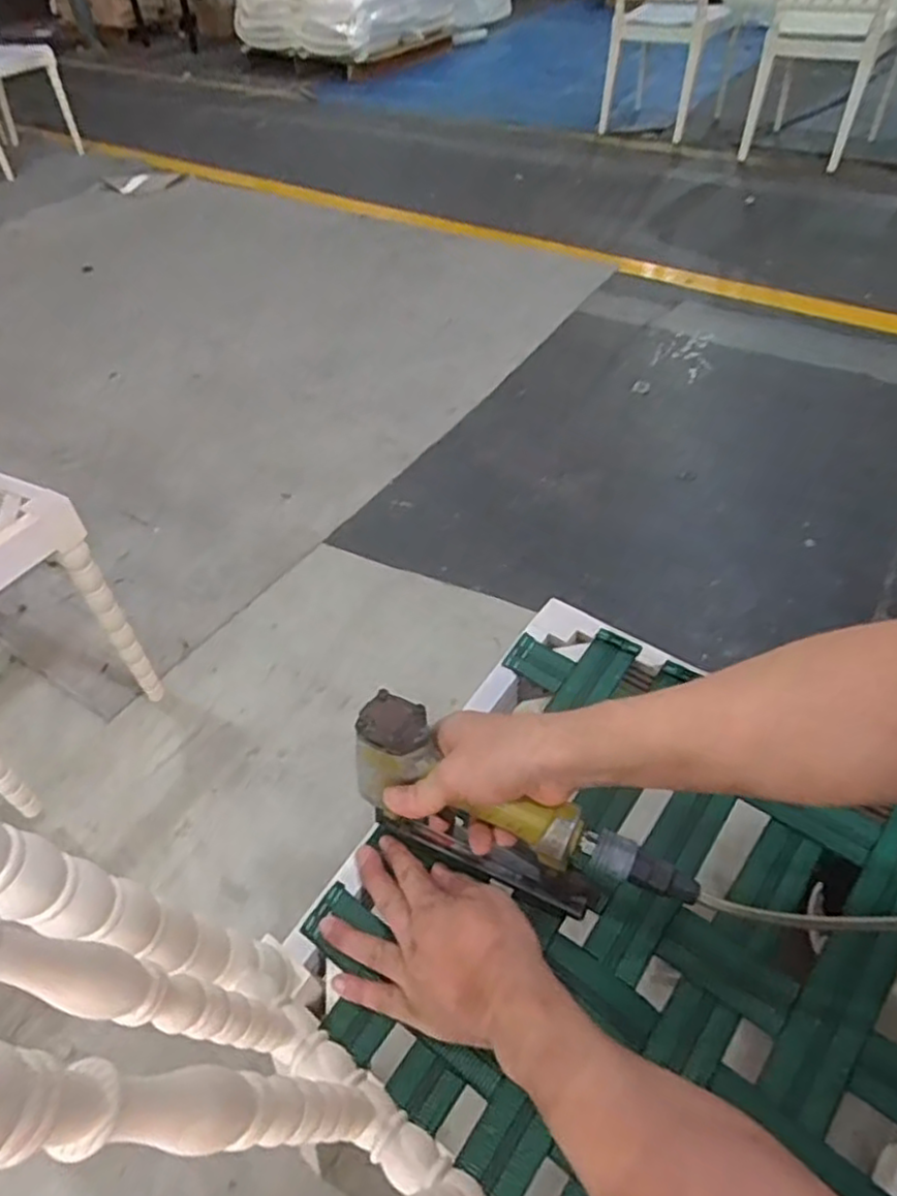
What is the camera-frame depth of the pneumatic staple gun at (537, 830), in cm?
52.0
